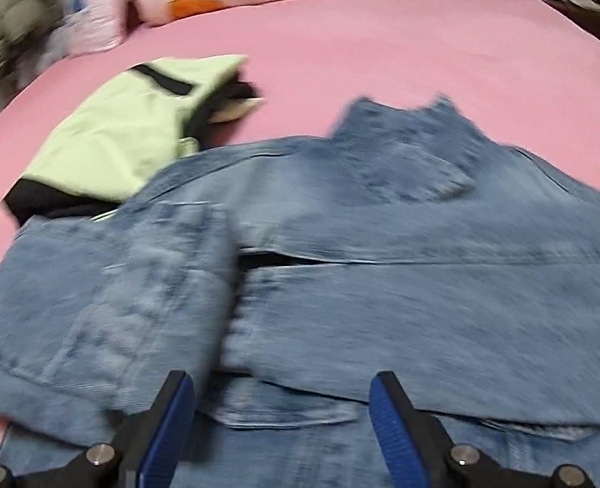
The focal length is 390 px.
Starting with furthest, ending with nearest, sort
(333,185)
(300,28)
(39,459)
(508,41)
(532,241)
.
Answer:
(300,28), (508,41), (333,185), (532,241), (39,459)

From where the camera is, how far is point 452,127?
0.350 m

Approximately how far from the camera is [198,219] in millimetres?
265

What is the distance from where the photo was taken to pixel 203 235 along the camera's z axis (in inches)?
10.10

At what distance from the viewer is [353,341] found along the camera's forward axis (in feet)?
0.738

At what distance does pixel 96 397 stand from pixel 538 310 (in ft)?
0.938

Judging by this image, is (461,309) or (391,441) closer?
(391,441)

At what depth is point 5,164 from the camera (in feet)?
1.969

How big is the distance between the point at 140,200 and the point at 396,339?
26.0 cm

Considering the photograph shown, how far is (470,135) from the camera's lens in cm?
34.6

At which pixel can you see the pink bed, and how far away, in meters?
(501,52), 0.571 meters

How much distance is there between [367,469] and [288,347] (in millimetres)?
85

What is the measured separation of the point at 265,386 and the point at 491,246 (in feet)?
0.622

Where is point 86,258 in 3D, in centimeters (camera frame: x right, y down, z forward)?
(-16.7, 0.8, 27.0)

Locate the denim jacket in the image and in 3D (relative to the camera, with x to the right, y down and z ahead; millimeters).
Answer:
(406, 298), at (70, 35, 243)

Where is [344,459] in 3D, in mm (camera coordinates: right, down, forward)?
(25, 113, 180)

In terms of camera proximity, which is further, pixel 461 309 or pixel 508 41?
pixel 508 41

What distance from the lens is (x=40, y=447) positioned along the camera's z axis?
19.3 centimetres

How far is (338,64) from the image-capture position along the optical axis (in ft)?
1.908
